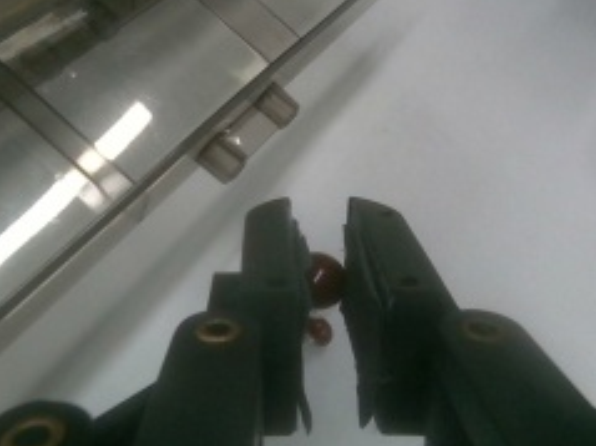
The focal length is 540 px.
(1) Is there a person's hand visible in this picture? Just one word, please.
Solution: No
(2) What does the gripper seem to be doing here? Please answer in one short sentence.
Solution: It seems to be picking up or holding a small, round, dark red object.
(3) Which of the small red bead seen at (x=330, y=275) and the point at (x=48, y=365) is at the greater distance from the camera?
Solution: point at (x=48, y=365)
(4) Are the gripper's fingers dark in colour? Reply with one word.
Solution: Yes
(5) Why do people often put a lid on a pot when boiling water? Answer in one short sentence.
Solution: A lid traps heat, so the water boils faster.
